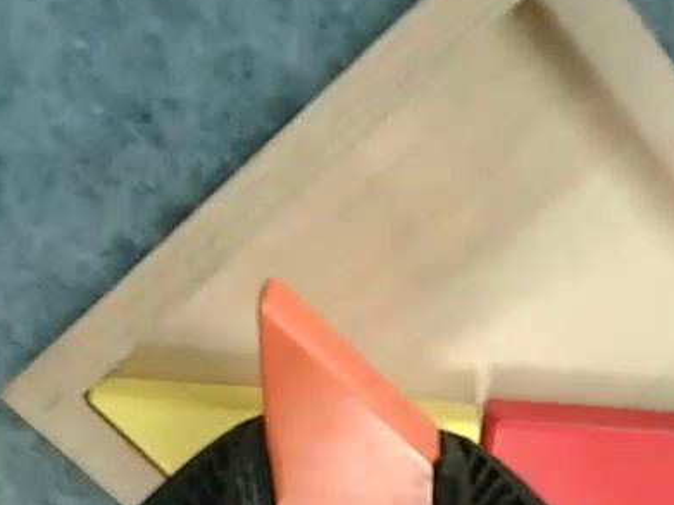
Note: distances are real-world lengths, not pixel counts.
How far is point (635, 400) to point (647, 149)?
4.7 centimetres

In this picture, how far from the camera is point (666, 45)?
12.8 centimetres

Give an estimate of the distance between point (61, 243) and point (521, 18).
8.6 centimetres

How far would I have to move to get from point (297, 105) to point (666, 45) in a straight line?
6.2 centimetres

